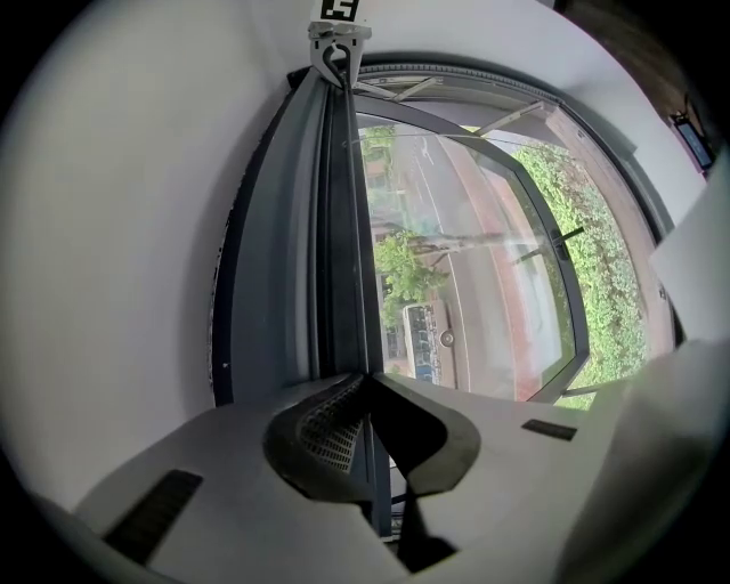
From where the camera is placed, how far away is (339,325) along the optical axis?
11.3cm
